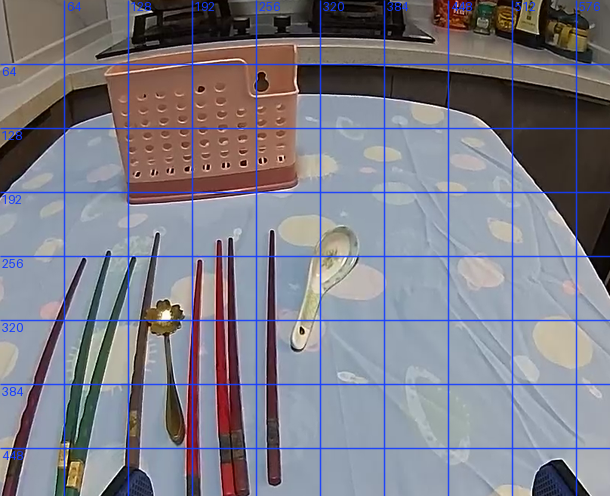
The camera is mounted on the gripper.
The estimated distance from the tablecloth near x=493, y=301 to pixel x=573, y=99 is 815 millimetres.
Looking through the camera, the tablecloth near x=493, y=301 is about 348 millimetres away.
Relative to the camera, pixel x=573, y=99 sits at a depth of 900 millimetres.
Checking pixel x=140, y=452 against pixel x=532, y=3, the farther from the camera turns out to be pixel x=532, y=3.
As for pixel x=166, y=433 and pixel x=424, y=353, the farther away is pixel x=424, y=353.
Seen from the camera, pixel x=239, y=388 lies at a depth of 281 millimetres.
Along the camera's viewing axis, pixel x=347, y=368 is 295 millimetres out.
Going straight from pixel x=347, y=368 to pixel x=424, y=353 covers 55 millimetres.
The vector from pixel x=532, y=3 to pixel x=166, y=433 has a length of 1293 millimetres.
